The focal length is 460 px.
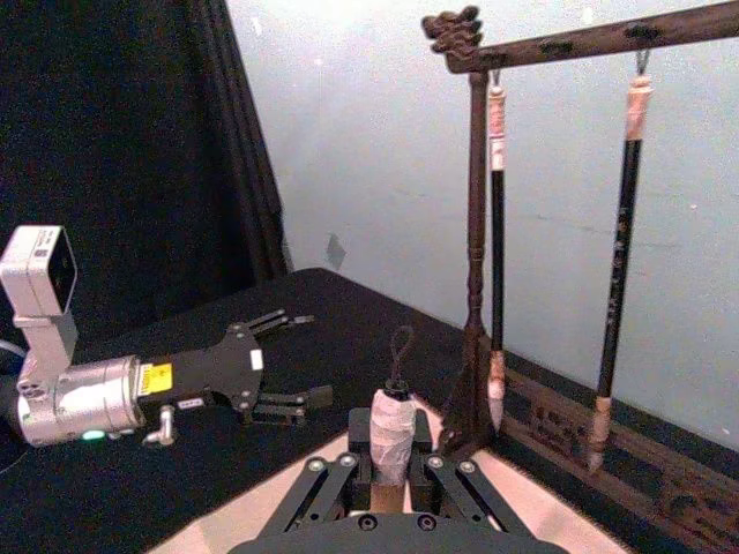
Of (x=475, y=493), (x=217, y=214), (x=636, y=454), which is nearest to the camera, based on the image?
(x=475, y=493)

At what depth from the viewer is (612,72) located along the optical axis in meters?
0.370

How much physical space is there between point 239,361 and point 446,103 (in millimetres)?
366

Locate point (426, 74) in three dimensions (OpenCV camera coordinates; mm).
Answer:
(70, -238, 531)

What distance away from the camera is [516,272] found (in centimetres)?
52.6

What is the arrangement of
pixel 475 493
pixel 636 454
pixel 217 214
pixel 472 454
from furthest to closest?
pixel 217 214
pixel 472 454
pixel 636 454
pixel 475 493

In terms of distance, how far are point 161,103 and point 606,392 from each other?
85.6 centimetres

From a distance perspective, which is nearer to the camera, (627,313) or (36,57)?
(627,313)

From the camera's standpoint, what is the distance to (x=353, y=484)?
129 mm

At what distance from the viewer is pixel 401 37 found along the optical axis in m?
0.541

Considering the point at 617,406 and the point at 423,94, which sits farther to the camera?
the point at 423,94

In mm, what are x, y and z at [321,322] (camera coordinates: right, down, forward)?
(-70, 70, 706)

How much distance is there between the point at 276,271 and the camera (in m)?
1.019

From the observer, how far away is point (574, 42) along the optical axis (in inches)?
9.18

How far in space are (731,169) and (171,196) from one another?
2.765 ft

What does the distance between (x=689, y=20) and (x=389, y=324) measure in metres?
0.521

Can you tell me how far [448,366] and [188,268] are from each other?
598 millimetres

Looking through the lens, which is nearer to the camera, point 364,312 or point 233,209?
point 364,312

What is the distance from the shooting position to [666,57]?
337mm

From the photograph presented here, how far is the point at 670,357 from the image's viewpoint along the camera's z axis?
1.362 ft

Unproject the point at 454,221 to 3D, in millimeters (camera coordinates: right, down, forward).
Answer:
(111, -72, 579)

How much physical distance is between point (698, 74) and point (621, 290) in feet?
0.658

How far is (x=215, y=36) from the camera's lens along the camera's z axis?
33.17 inches
